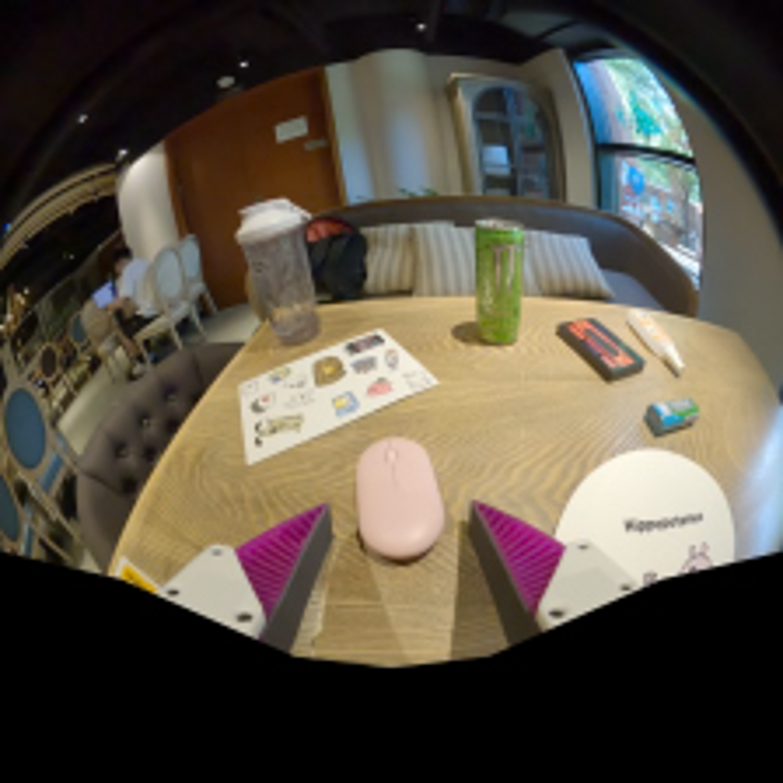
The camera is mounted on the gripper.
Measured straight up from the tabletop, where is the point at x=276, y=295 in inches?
3.4 inches.
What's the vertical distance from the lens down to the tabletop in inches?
8.1 inches.
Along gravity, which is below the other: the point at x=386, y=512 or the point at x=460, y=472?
The point at x=460, y=472.
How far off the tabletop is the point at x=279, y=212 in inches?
7.7 inches.
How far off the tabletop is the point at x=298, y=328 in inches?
1.1 inches.
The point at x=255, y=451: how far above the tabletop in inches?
0.0 inches.
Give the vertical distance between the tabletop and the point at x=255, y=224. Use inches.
7.5 inches.
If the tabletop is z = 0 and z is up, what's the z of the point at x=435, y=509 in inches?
0.8 inches.
